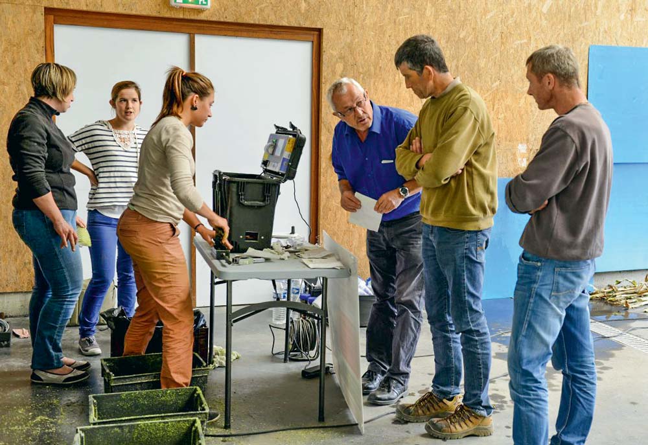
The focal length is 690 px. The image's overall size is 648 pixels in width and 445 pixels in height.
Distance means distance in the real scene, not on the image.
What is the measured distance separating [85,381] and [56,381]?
0.47ft

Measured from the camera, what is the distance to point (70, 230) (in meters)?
3.24

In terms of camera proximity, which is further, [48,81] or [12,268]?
[12,268]

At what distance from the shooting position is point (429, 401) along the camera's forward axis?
311 cm

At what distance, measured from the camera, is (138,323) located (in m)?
3.21

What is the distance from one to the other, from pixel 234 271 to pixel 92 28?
9.07ft

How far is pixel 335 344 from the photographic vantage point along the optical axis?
344cm

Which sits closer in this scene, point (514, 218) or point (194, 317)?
point (194, 317)

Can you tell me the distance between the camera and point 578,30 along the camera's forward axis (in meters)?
5.79

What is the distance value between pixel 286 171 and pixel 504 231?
2901mm

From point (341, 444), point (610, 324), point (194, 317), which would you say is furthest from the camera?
point (610, 324)

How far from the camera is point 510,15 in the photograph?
560 centimetres

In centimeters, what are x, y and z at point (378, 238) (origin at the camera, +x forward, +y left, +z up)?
(337, -27, -8)

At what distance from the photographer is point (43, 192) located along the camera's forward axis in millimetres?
3160

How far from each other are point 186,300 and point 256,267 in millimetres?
350

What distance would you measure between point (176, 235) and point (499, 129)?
3538 millimetres

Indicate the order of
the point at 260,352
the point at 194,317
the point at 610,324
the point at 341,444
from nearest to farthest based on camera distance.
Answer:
1. the point at 341,444
2. the point at 194,317
3. the point at 260,352
4. the point at 610,324

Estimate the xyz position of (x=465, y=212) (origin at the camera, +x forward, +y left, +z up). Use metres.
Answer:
(2.70, -0.56, 0.04)

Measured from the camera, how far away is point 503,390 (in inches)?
138

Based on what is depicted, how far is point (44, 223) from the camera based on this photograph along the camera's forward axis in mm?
3227

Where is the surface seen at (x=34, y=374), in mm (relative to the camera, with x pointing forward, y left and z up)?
(3498, 1478, -776)

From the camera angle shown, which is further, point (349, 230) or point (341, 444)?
point (349, 230)

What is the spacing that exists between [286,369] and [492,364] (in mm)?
1179
